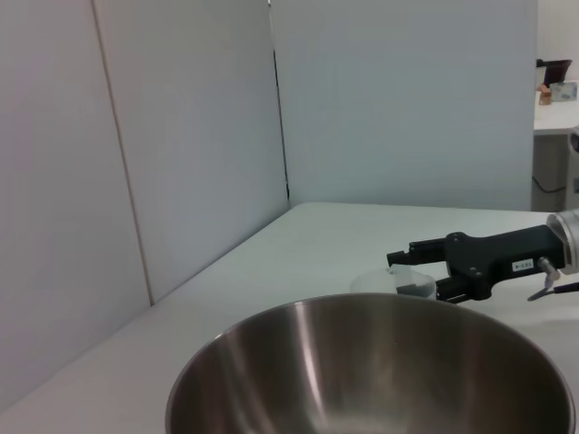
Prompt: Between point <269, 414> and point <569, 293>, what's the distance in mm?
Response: 352mm.

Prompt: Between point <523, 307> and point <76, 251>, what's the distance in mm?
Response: 440mm.

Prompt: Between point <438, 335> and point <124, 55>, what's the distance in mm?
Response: 418mm.

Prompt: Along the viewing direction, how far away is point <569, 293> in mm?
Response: 576mm.

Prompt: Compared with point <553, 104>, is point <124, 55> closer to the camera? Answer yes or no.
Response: Yes.

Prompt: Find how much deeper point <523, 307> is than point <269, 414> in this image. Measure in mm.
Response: 160mm.

